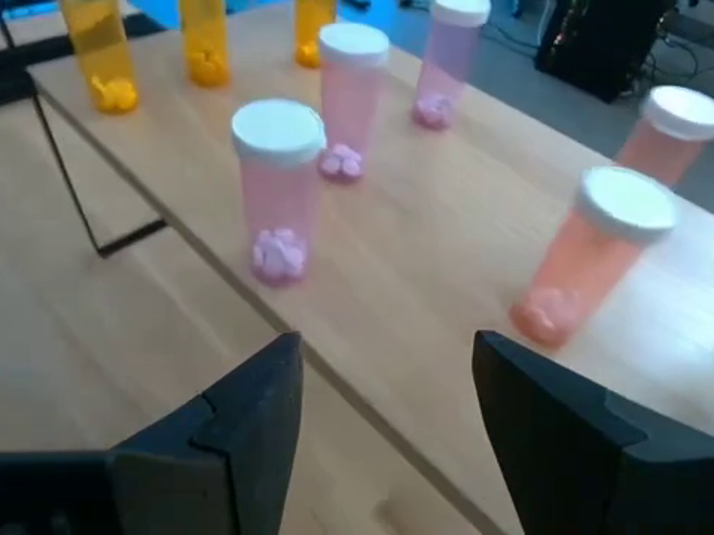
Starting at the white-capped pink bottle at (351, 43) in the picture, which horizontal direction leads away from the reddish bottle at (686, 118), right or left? left
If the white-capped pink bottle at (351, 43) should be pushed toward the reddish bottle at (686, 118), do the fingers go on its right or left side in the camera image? left
